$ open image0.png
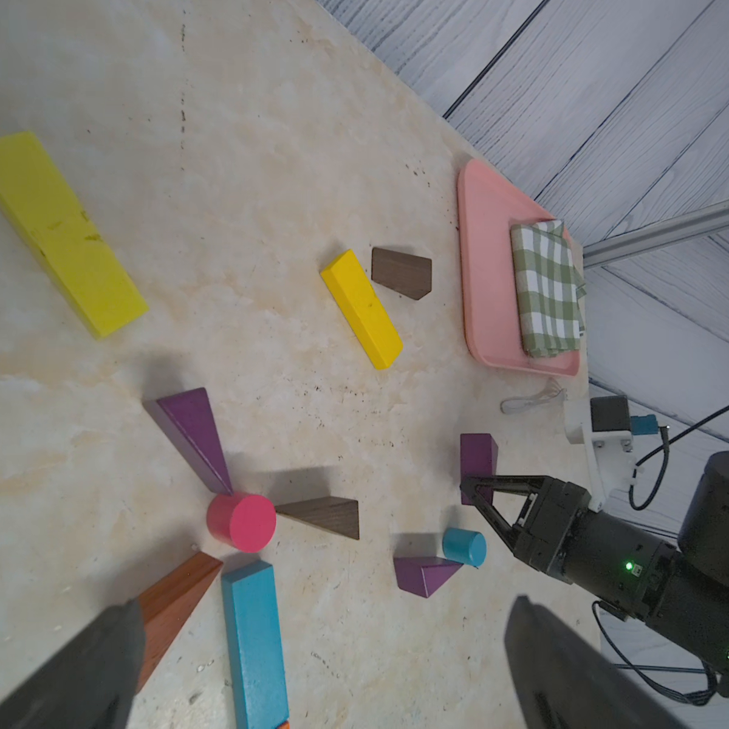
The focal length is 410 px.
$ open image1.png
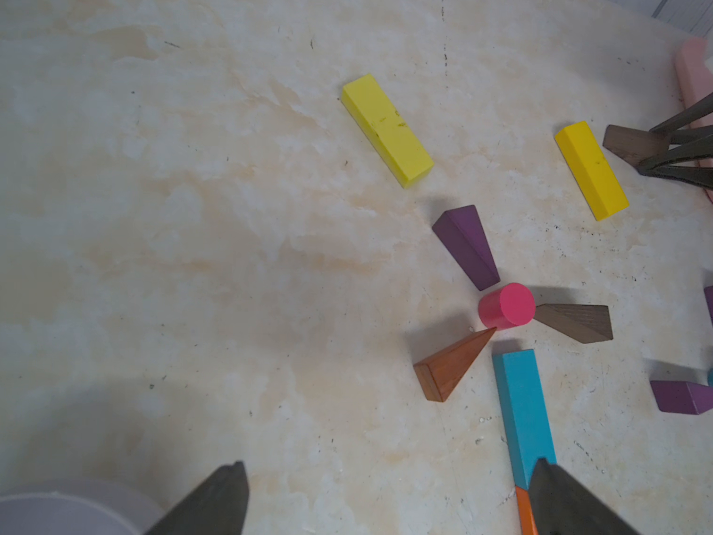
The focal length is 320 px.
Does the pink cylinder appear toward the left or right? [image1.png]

right

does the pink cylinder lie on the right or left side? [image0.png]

left

